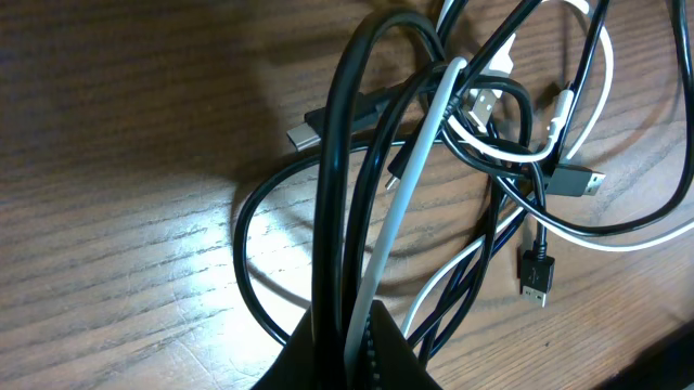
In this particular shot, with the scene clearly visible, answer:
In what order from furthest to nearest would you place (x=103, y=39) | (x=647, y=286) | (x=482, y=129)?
(x=647, y=286) > (x=482, y=129) > (x=103, y=39)

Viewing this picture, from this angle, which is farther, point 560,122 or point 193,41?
point 560,122

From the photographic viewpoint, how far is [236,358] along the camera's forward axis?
0.147m

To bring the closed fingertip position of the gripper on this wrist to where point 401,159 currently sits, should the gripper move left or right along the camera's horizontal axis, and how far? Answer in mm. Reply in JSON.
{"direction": "right", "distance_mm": 21}

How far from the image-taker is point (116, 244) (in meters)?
0.116

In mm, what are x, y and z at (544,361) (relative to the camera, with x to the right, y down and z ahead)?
(132, 112, 236)

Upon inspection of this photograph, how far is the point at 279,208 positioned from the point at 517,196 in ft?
0.354

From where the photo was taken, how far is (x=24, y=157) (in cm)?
10.0

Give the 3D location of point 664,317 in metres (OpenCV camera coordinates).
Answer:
(0.252, 0.098, 0.279)

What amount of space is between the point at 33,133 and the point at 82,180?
17 mm

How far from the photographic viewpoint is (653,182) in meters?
0.216

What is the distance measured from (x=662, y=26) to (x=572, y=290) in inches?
6.04

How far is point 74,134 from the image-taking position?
0.102m

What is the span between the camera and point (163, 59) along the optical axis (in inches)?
4.10

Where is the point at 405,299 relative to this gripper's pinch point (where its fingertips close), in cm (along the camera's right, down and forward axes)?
(2.8, 1.7, 7.6)

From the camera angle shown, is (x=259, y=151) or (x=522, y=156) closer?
(x=259, y=151)

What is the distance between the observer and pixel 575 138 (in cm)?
17.8

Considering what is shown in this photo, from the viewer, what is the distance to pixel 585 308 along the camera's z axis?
0.233 meters

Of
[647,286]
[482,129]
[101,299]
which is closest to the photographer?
[101,299]

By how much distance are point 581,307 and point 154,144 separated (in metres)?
0.263

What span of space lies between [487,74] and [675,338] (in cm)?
32.5

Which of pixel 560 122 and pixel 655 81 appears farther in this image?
pixel 655 81

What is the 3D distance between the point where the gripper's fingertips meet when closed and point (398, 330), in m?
0.025

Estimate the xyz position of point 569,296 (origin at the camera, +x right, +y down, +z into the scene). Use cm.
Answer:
(14.0, 6.4, 22.2)

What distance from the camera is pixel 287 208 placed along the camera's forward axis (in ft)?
0.439

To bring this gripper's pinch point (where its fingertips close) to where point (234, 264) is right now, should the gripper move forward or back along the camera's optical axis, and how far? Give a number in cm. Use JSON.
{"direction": "forward", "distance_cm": 3.5}

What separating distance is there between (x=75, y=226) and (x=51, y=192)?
1.2 cm
